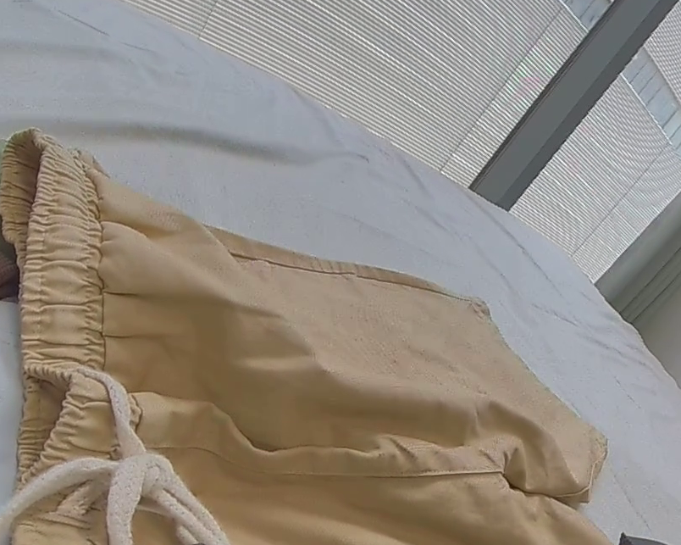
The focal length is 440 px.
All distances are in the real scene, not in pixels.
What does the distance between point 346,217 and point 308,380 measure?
349 mm

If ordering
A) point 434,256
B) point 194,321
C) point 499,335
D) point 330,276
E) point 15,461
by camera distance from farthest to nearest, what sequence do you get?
1. point 434,256
2. point 499,335
3. point 330,276
4. point 194,321
5. point 15,461

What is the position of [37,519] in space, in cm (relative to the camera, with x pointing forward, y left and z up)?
(10.3, 9.1, -6.8)

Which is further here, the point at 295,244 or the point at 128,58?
the point at 128,58

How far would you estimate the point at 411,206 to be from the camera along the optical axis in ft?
2.324

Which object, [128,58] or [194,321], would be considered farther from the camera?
[128,58]

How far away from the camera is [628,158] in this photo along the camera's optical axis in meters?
1.405

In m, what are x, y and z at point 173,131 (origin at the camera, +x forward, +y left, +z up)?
(0.428, 0.168, 0.142)

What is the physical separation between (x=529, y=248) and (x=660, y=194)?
937mm

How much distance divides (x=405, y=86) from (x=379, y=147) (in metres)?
0.342

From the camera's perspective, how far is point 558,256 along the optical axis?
1.273 metres

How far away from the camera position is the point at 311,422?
177 mm

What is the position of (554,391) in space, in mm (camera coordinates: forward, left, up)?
(443, -240, -131)

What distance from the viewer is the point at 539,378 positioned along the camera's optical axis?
0.447 m

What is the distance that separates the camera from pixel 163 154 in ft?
1.265

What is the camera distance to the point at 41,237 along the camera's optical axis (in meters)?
0.155

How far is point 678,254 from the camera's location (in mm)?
1493

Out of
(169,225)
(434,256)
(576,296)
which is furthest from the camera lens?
(576,296)

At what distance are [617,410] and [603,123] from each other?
3.898 ft

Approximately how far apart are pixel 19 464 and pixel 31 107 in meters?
0.326

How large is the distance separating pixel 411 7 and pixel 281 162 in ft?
2.691

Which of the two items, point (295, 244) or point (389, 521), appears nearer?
point (389, 521)

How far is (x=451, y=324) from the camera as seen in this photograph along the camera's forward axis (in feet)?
1.399
